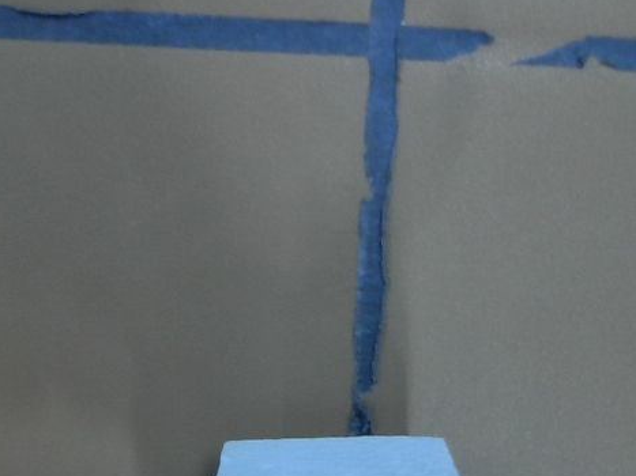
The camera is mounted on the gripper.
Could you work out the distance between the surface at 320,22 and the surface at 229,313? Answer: That's roughly 3.5in.
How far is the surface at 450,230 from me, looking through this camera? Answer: It's 7.3in away.
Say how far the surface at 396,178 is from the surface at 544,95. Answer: Around 1.9in.
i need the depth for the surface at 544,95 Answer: About 7.3in from the camera.
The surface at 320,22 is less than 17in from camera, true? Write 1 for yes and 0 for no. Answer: 1
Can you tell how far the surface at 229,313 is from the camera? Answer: Approximately 7.3in.
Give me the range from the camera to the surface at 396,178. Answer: 7.3in from the camera.
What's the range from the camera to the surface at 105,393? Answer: Depth: 7.5in.
